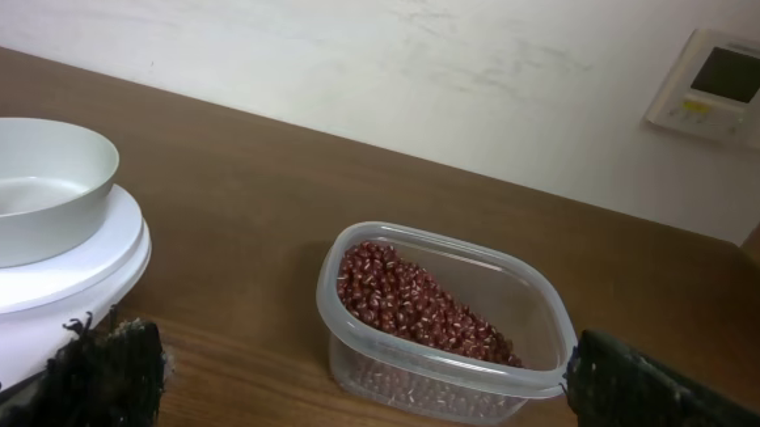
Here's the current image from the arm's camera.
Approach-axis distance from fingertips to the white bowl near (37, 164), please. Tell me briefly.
About 21.3 cm, forward only.
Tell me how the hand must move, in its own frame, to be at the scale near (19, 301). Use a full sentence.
Move 19.7 cm to the left, 8.3 cm down and 11.4 cm forward.
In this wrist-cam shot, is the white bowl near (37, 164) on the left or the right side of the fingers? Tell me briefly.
I'm going with left.
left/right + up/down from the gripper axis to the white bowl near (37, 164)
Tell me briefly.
You'd move 24.6 cm to the left and 3.9 cm down.
